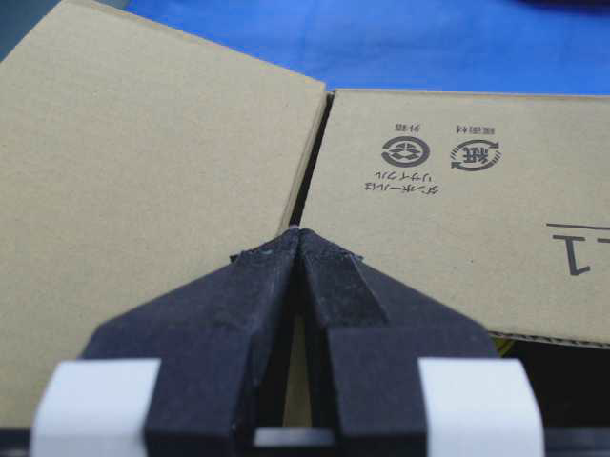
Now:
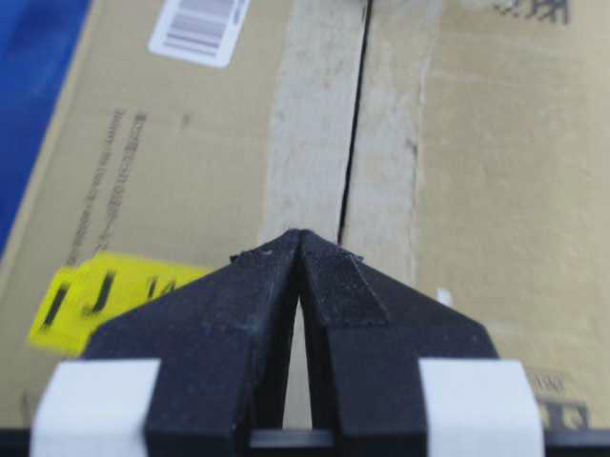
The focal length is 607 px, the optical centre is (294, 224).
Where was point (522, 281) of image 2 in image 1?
out of view
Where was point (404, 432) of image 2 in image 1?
on the gripper
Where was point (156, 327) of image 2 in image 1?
on the gripper
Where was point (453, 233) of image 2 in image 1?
out of view
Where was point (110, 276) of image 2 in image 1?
out of view
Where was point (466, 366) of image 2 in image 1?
on the gripper
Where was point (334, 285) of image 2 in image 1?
on the gripper
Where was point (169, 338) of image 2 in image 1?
on the gripper
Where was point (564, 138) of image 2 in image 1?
out of view
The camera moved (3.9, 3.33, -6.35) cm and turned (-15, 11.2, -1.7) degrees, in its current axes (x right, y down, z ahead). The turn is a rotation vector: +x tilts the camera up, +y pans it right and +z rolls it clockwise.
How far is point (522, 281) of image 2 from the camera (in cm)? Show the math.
In image 1: out of view, so can't triangulate
Estimated depth: about 19.5 cm
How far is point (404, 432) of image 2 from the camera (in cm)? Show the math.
In image 1: it moves with the camera, so can't triangulate
Estimated depth: about 6.2 cm
